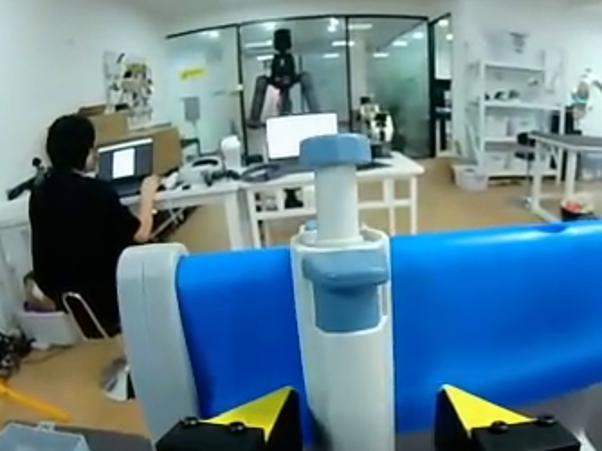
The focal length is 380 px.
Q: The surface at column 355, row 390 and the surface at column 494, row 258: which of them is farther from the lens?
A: the surface at column 494, row 258
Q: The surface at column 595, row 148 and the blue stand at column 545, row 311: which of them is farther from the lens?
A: the surface at column 595, row 148
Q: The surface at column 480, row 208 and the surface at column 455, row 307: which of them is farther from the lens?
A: the surface at column 480, row 208
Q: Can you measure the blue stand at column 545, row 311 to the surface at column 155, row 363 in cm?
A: approx. 13.3cm
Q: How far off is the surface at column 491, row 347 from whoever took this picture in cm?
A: approx. 11.3cm
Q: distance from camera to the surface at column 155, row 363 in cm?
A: approx. 11.1cm
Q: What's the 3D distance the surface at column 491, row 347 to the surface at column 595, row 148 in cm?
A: approx. 317.1cm
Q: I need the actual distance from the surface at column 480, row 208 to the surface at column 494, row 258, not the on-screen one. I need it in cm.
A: approx. 358.9cm
